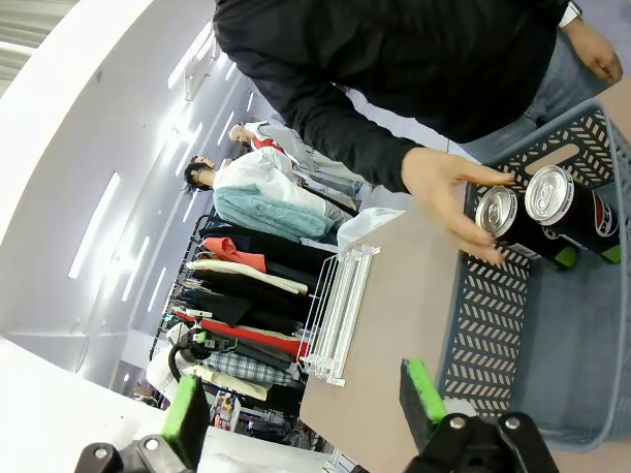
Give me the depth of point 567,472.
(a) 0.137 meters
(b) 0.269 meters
(b) 0.269 meters
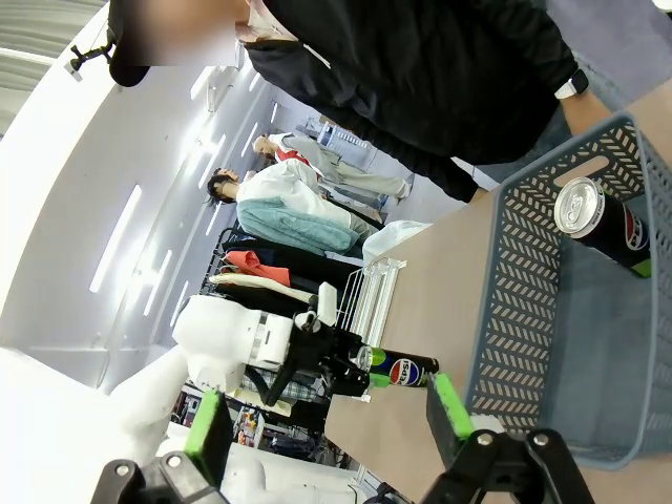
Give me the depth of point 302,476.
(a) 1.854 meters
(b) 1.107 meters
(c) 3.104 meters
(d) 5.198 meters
(a) 1.854 meters
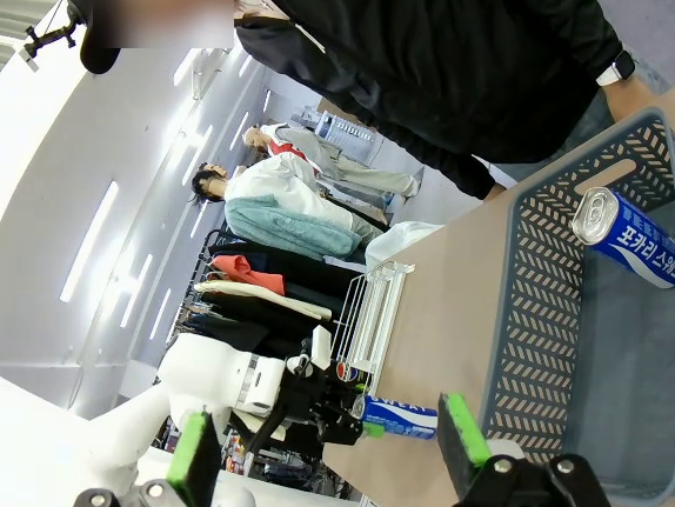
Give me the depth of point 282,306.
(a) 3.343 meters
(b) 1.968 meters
(b) 1.968 meters
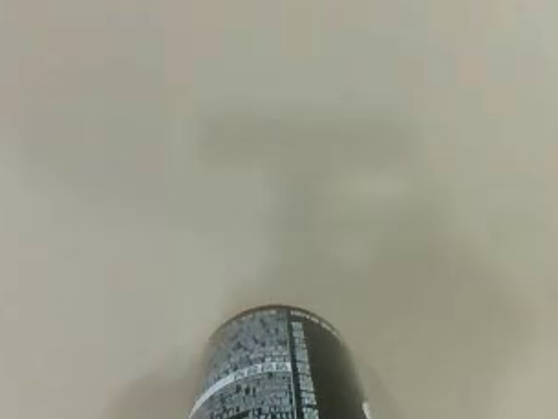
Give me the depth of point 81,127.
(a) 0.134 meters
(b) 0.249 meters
(b) 0.249 meters
